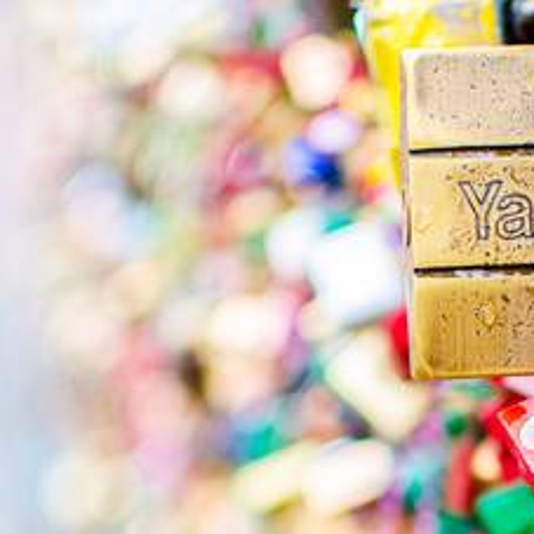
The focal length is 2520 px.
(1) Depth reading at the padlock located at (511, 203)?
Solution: 522 mm
